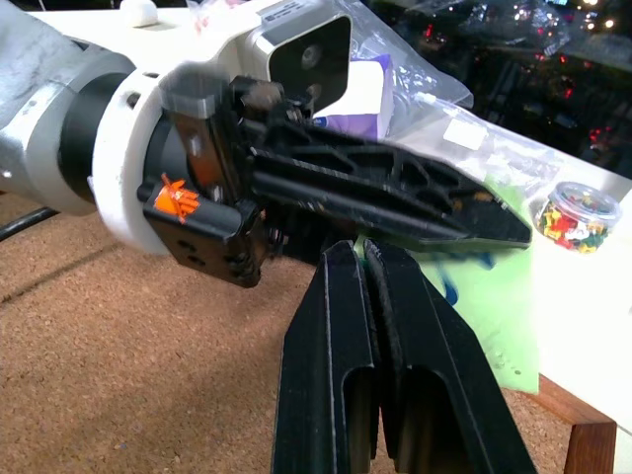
how about the spot at x=436, y=95, is it farther than 90cm from the camera
(yes/no)
=> no
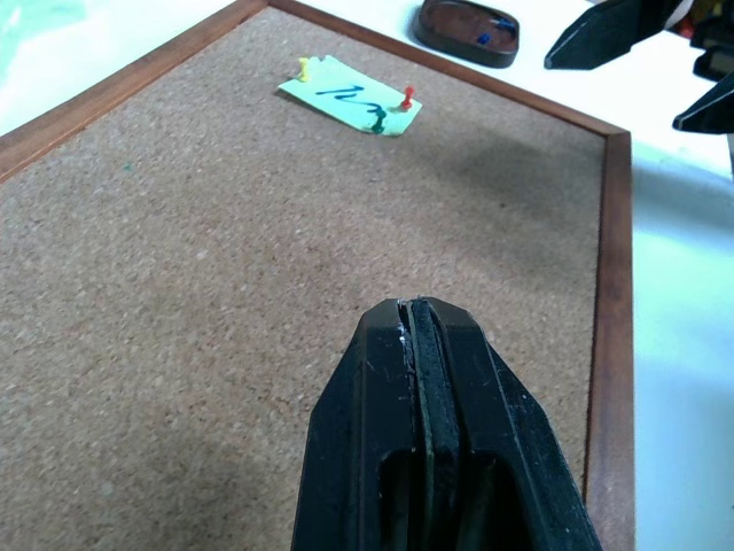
how about the spot at x=568, y=129, is it farther than 70cm from the camera
(yes/no)
=> no
